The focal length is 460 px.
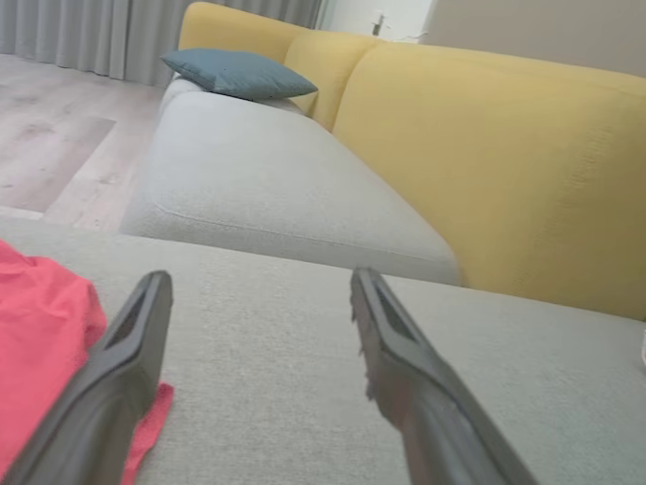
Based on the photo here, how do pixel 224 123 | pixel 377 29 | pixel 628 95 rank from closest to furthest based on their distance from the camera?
pixel 628 95 < pixel 224 123 < pixel 377 29

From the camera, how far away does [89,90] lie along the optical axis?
2.671 m

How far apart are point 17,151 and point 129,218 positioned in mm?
1185

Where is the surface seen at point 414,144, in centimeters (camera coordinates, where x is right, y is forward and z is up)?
(21.2, 111.7, 23.3)

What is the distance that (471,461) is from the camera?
6.4cm

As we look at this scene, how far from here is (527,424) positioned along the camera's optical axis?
1.159ft

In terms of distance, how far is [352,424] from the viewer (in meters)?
0.298

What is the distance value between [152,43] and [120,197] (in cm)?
242.9

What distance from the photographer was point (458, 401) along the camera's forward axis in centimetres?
7.3

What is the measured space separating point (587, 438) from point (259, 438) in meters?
0.253

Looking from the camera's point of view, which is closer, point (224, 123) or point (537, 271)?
point (537, 271)

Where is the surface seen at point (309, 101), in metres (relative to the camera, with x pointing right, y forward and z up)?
(-0.062, 1.966, 0.607)

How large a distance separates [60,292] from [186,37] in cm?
280.7

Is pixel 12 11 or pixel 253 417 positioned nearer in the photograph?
pixel 253 417

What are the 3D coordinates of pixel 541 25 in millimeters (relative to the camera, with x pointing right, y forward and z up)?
(572, 1275, 574)

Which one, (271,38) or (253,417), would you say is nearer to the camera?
(253,417)

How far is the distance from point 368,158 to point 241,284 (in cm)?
99.4

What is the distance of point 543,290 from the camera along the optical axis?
2.523ft

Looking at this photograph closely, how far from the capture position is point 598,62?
1085 mm

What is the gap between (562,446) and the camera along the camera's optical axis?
344 mm

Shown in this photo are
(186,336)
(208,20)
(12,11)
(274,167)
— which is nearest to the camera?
(186,336)

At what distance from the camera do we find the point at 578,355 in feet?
1.598

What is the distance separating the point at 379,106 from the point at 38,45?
119.11 inches
